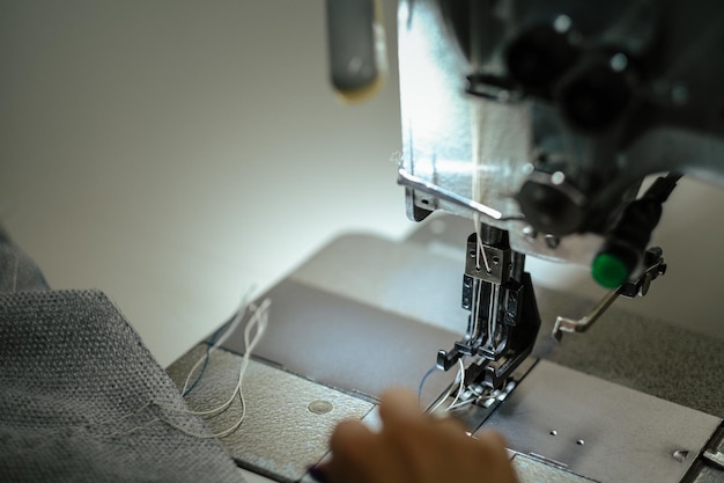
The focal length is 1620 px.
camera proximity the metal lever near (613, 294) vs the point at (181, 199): the metal lever near (613, 294)
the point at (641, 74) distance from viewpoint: 473mm
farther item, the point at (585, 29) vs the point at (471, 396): the point at (471, 396)
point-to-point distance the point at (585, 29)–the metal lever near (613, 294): 117mm
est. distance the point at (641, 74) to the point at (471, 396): 143mm
